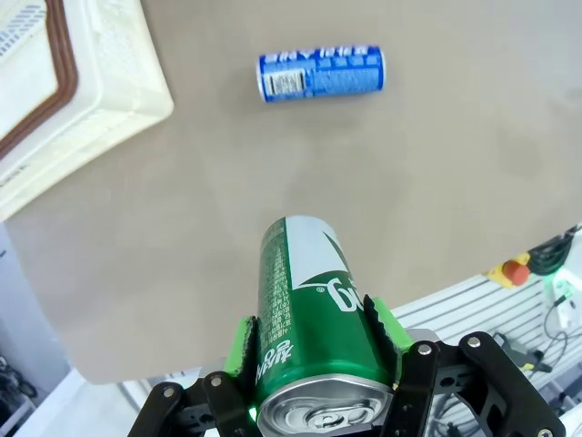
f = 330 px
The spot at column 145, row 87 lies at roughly 29.4 centimeters from the camera.
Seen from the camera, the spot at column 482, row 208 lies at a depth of 39.1 centimeters.
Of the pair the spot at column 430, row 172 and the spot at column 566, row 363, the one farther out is the spot at column 566, row 363.
